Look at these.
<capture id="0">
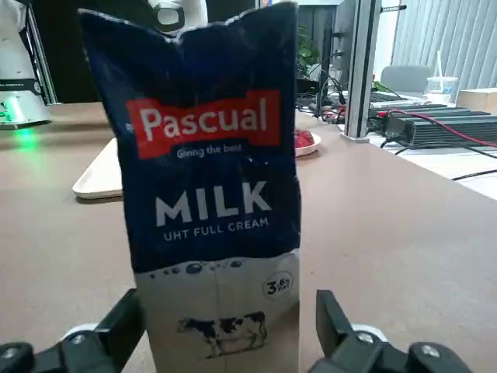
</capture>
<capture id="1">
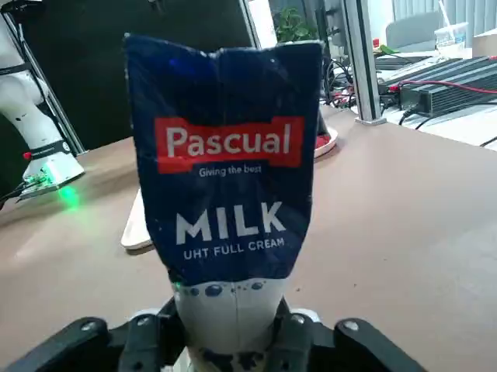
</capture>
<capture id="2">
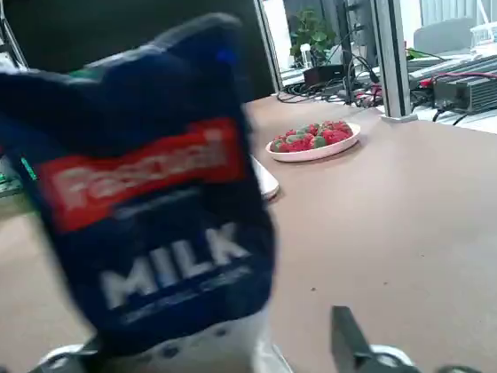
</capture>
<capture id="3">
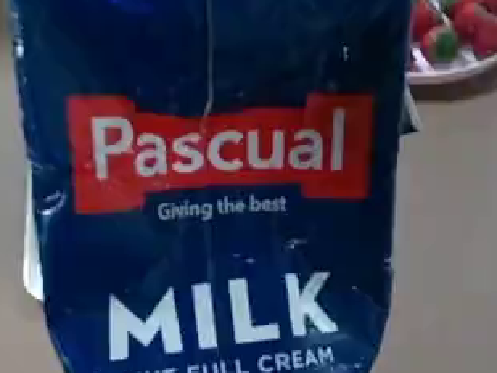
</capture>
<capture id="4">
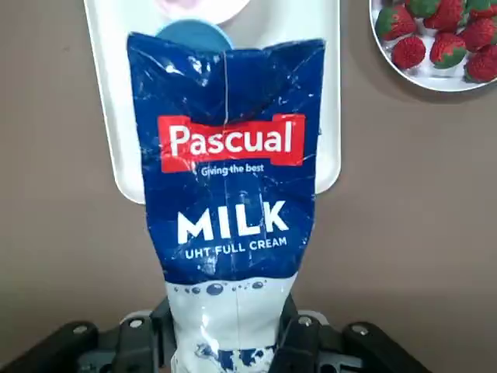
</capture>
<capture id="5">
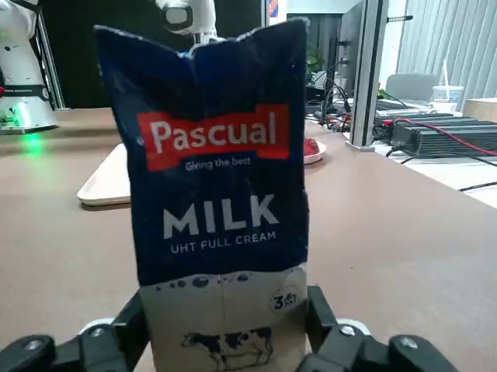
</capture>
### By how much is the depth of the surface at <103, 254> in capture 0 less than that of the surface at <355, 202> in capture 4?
5.0cm

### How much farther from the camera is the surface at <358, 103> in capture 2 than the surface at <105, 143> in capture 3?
89.2cm

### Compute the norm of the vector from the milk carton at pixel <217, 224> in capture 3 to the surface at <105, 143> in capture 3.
2.1cm

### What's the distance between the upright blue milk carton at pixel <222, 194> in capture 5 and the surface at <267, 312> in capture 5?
5.6cm

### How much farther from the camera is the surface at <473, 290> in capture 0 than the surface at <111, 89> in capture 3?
15.9cm

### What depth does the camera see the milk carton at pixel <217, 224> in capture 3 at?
9.9cm

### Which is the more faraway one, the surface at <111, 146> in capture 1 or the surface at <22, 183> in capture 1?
The surface at <111, 146> in capture 1

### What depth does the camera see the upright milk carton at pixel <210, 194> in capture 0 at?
11.2cm

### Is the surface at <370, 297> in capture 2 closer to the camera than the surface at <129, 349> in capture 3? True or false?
False

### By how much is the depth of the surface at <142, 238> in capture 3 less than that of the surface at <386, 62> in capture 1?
127.8cm

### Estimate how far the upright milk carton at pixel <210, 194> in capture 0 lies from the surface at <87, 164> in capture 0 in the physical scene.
58.8cm

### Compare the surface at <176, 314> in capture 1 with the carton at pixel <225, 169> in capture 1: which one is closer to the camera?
The carton at pixel <225, 169> in capture 1

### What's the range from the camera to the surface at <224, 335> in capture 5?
12.5cm

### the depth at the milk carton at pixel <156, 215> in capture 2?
9.3cm

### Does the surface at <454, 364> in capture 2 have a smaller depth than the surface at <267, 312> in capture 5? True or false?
False

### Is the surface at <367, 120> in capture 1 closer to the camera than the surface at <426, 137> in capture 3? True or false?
False

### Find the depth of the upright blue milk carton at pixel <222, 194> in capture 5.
10.7cm

